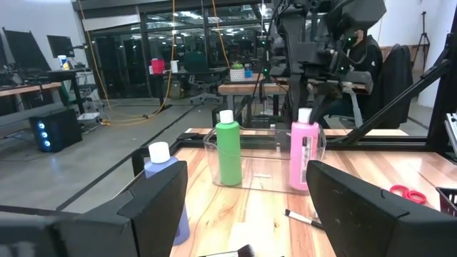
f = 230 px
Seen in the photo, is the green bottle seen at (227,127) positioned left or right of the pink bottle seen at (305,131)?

Left

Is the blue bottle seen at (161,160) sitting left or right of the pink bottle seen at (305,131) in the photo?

Left

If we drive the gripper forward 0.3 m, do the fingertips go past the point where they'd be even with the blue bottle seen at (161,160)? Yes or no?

Yes

